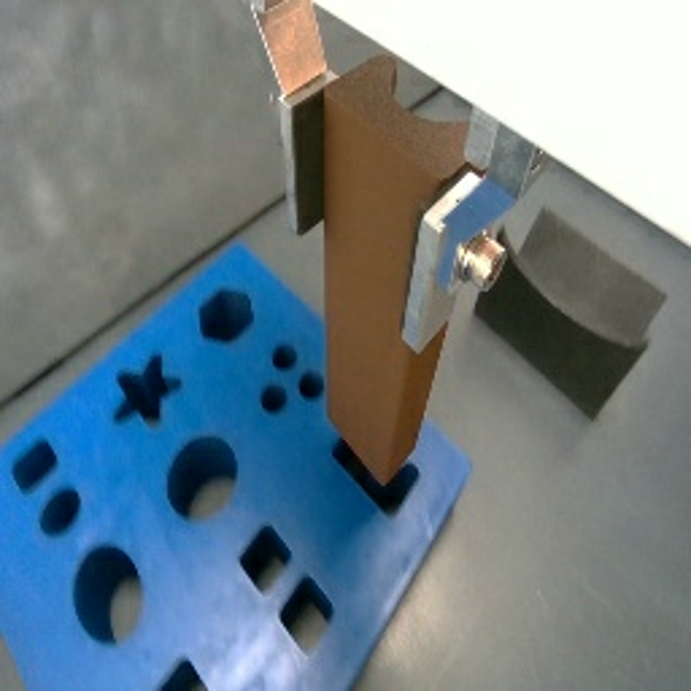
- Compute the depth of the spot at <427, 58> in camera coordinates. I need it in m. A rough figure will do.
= 0.08
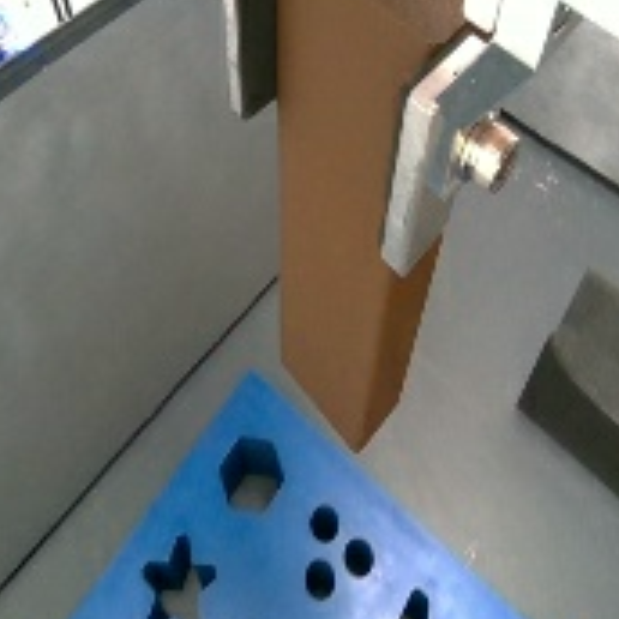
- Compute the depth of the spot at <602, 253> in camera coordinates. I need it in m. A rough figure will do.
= 0.53
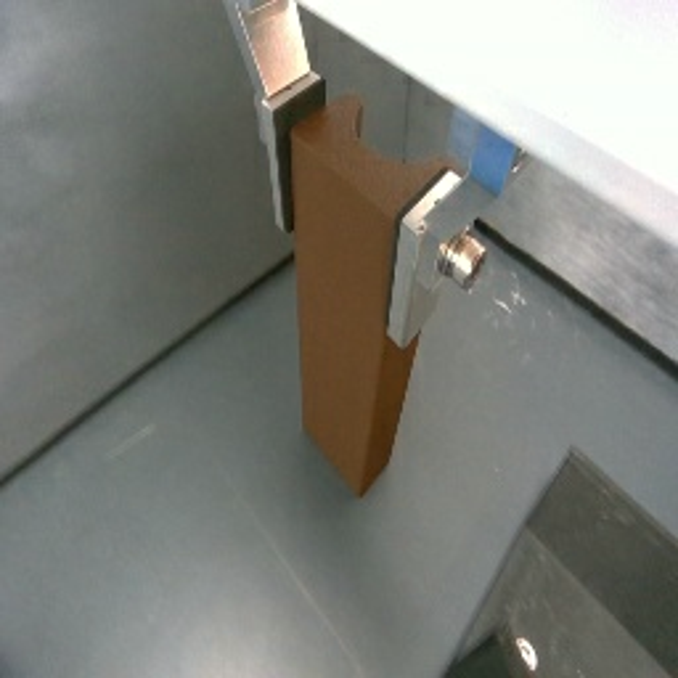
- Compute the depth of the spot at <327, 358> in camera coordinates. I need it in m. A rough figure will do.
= 0.18
